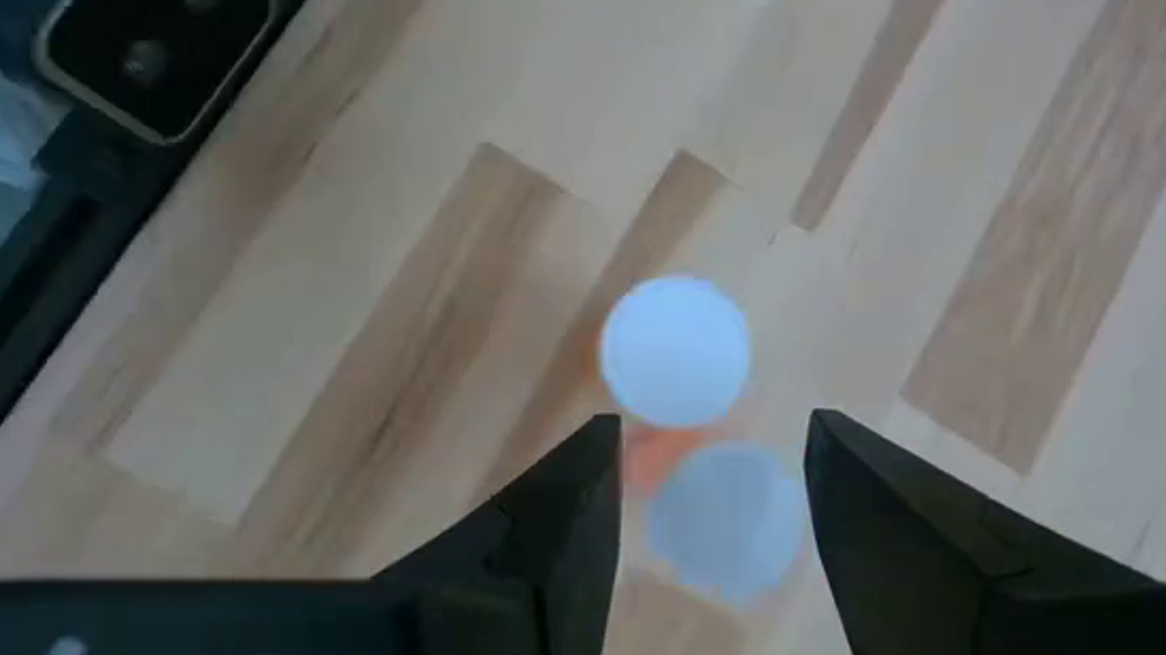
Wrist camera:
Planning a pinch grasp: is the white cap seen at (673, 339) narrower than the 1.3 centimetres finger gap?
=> no
